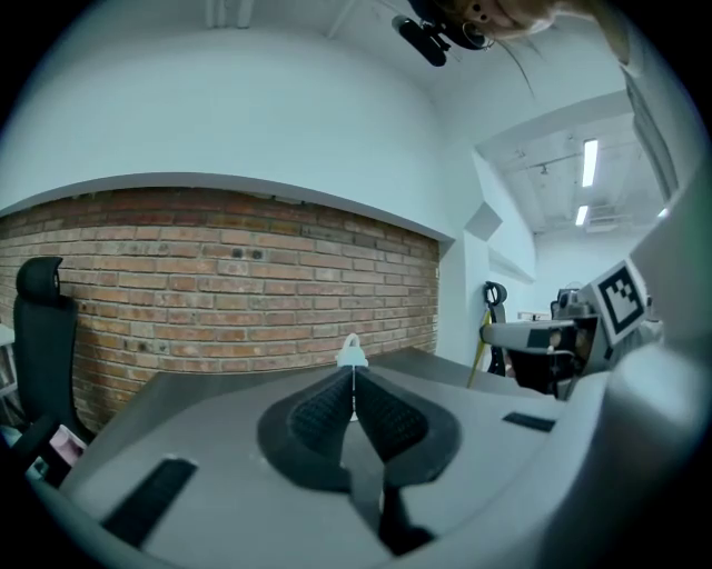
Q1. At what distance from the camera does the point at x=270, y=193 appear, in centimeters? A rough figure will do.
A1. I'd say 53 cm.

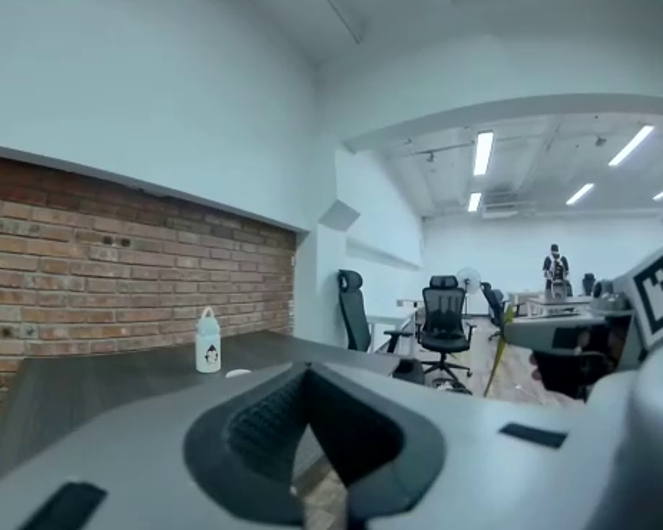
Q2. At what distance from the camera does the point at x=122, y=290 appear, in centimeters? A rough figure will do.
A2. I'd say 61 cm.

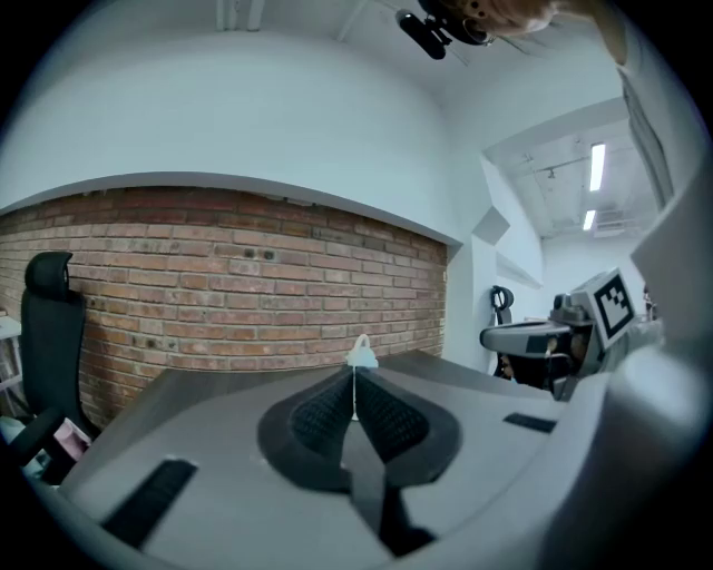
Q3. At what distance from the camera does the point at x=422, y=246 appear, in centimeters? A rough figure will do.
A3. I'd say 94 cm.

